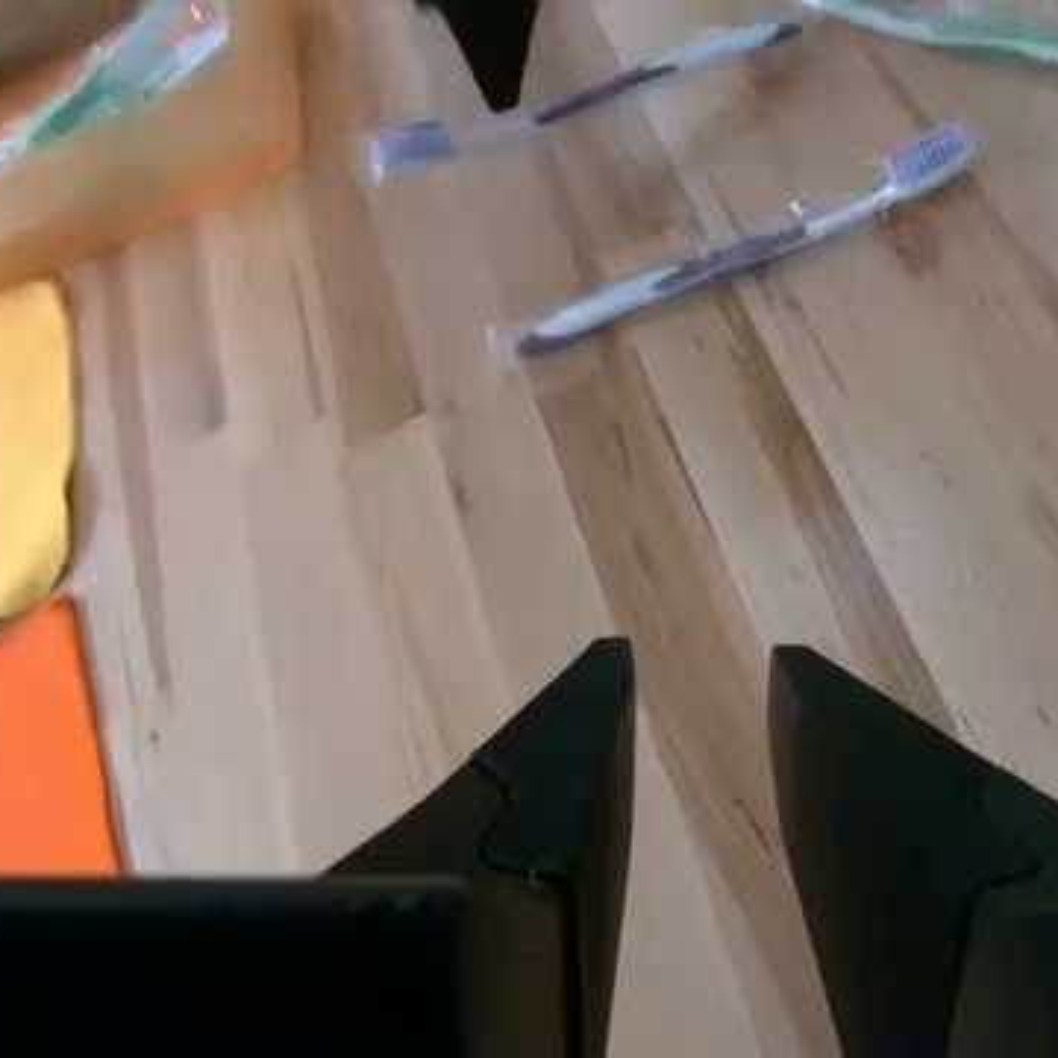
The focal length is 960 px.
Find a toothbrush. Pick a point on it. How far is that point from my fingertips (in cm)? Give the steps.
Where the fingertips would meet: at (710, 705), depth ≈ 11.0 cm
Toothbrush: at (918, 171), depth ≈ 36.2 cm
Forward = object depth - fingertip depth = 36.2 - 11.0 = 25.2 cm
Right of the fingertips ≈ 10.3 cm
Down from the fingertips ≈ -15.9 cm
Straight-line distance = sqrt(forward^2 + right^2 + down^2) = sqrt(25.2^2 + 10.3^2 + (-15.9)^2) = 31.5 cm
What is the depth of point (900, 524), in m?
0.316
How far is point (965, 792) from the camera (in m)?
0.071
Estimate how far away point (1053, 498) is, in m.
0.303
